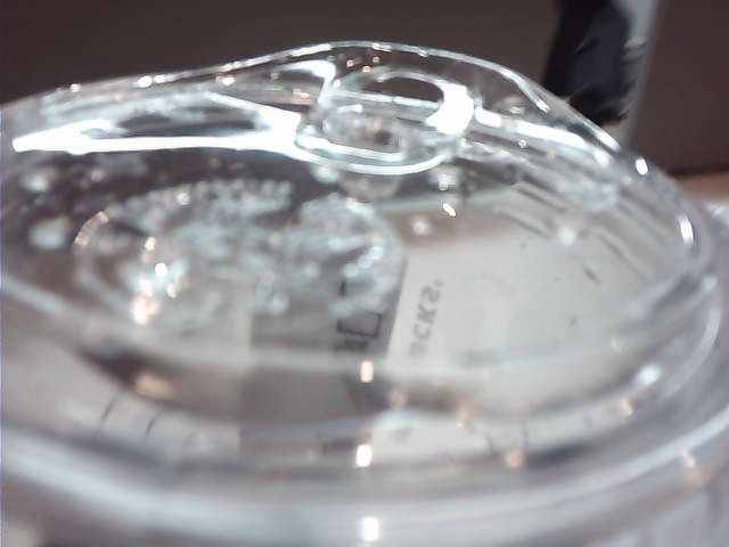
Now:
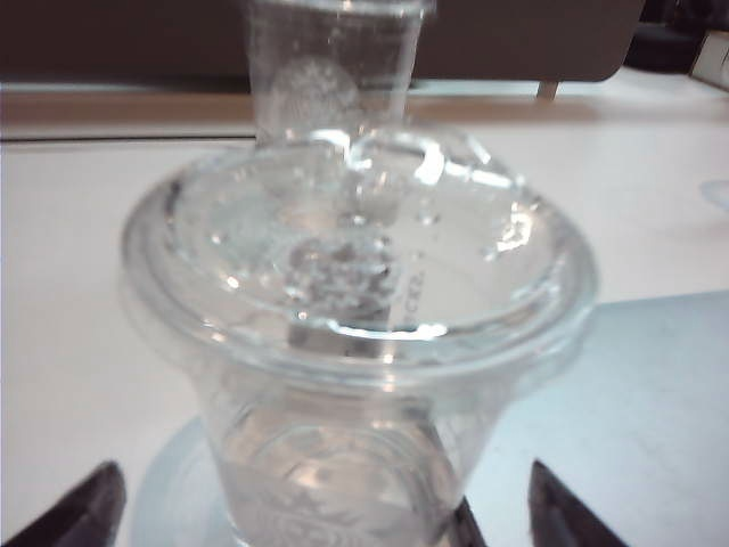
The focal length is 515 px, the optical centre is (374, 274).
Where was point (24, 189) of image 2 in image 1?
out of view
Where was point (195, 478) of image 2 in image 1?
out of view
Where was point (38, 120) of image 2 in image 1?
out of view
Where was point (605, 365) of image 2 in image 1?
out of view
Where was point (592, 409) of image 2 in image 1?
out of view
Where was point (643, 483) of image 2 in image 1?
out of view
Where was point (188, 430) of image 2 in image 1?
out of view
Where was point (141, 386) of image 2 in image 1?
out of view
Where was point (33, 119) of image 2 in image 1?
out of view
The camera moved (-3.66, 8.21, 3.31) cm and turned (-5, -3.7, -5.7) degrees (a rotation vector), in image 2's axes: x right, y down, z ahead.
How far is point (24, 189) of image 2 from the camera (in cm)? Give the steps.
Same point in image 1: out of view, so can't triangulate
Depth by eye ≈ 35.9 cm
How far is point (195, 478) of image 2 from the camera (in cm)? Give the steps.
Same point in image 1: out of view, so can't triangulate
Depth by eye ≈ 19.5 cm
